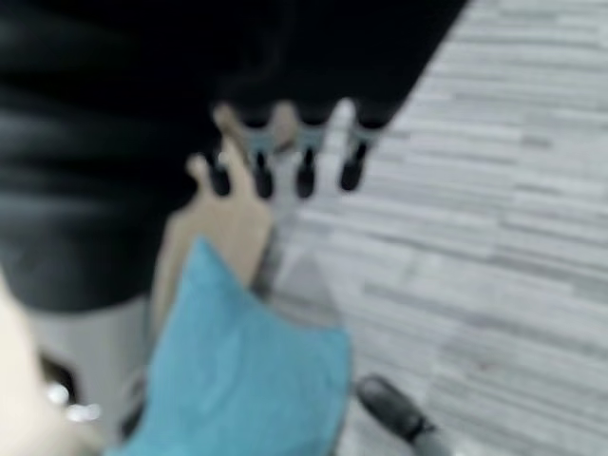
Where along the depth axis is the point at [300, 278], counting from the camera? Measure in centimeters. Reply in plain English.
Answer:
The estimated depth of the point at [300, 278] from the camera is 68.4 cm.
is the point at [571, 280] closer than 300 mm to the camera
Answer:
no
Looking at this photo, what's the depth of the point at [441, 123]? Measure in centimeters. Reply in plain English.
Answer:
Looking through the camera, the point at [441, 123] is about 74.8 cm away.
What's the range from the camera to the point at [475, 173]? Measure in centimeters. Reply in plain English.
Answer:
The z-distance from the camera to the point at [475, 173] is 67.1 cm.
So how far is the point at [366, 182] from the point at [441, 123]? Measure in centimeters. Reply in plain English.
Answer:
A straight line from the point at [366, 182] to the point at [441, 123] would be 24.0 cm long.
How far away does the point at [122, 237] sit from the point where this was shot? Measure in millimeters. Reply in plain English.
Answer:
Relative to the camera, the point at [122, 237] sits at a depth of 64 mm.
